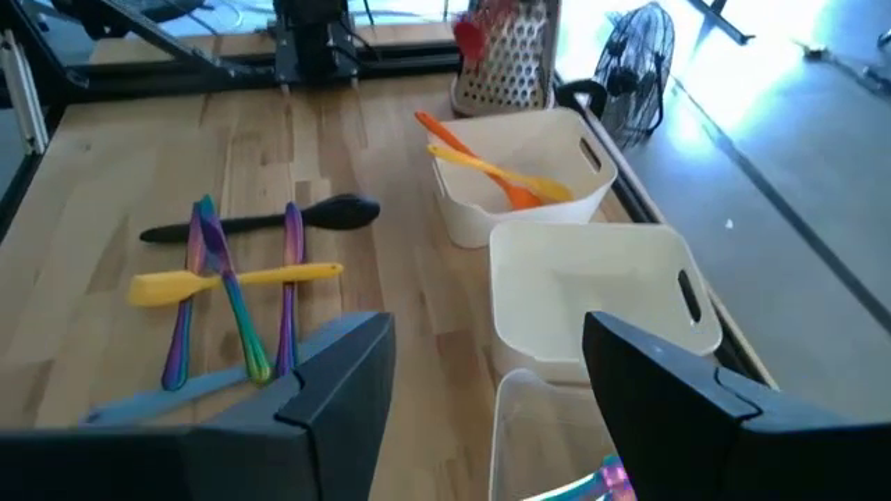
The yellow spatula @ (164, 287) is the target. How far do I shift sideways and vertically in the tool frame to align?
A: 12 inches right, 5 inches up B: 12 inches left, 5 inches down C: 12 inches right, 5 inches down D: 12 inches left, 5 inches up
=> B: 12 inches left, 5 inches down
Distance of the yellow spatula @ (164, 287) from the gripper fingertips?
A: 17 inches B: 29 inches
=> A: 17 inches
